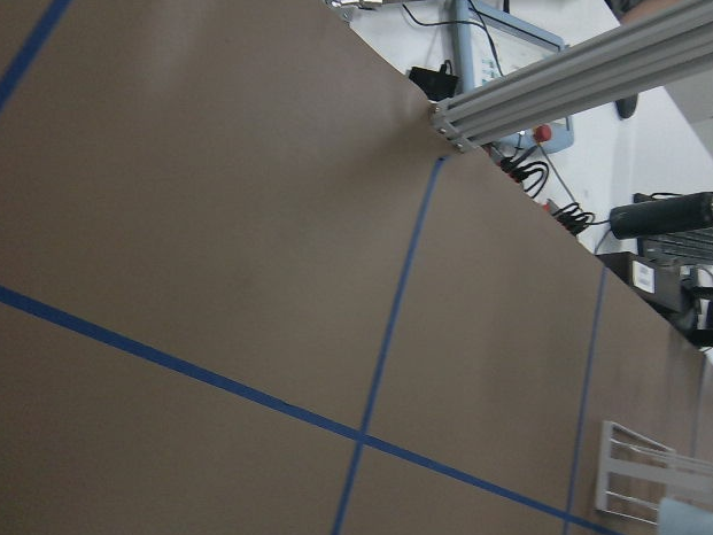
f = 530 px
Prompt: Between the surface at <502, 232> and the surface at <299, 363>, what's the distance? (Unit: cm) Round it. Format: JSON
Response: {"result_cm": 36}

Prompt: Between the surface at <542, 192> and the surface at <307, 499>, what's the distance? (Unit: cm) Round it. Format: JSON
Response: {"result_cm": 71}

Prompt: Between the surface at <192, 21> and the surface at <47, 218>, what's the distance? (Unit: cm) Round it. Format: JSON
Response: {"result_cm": 22}

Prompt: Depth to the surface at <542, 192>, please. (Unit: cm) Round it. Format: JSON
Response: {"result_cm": 98}

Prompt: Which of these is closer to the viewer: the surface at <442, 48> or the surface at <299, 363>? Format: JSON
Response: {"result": "surface at <299, 363>"}

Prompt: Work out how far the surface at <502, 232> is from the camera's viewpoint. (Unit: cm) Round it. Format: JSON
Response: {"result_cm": 72}

